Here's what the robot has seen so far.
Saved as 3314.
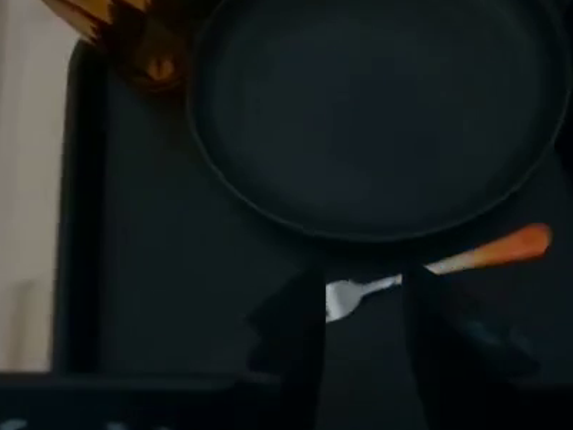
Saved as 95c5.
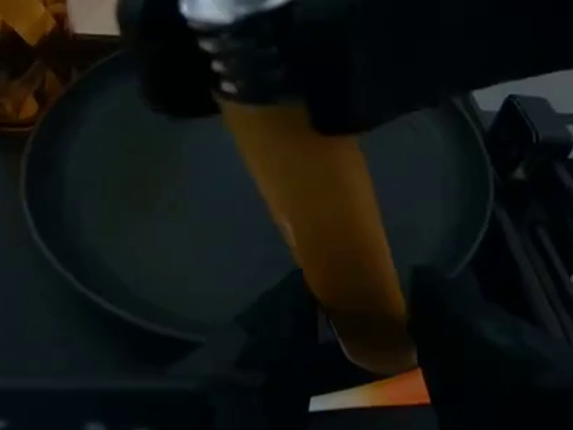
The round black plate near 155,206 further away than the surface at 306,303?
yes

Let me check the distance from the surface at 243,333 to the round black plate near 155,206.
I'd say 21.4 centimeters.

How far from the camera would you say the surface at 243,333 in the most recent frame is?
About 7.2 centimeters.

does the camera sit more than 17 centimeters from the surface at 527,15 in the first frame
yes

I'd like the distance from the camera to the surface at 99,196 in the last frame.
27.2 centimeters or so.

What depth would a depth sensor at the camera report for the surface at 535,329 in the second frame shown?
Approximately 6.8 centimeters.

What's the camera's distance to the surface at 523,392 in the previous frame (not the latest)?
It's 5.3 centimeters away.

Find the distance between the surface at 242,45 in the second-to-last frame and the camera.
The camera is 36.3 centimeters from the surface at 242,45 in the second-to-last frame.

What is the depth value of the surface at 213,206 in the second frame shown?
It's about 27.7 centimeters away.

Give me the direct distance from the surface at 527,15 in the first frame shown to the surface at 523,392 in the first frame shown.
It comes to 34.4 centimeters.

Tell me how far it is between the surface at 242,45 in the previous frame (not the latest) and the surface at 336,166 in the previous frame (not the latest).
12.8 centimeters

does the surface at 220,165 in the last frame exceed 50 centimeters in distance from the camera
no

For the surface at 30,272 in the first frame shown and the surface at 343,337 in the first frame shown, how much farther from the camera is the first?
The gap is 5.5 centimeters.

